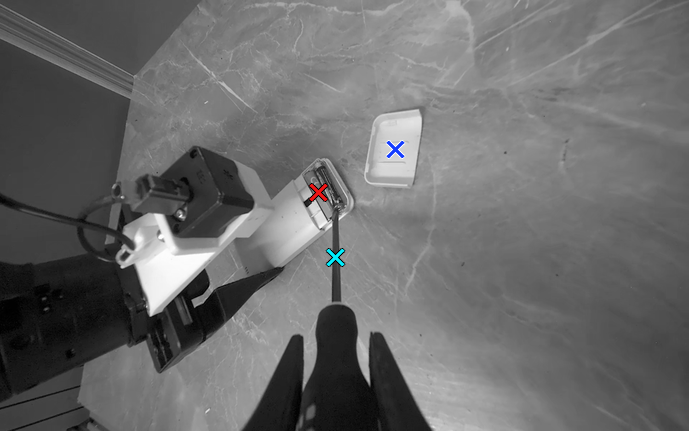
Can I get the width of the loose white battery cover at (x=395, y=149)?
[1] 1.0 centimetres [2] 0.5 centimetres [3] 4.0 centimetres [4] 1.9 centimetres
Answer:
[3]
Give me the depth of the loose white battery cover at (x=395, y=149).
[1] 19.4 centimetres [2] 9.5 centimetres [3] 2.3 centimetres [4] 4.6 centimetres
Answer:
[1]
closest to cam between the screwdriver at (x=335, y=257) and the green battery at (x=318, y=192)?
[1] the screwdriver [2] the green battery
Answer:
[1]
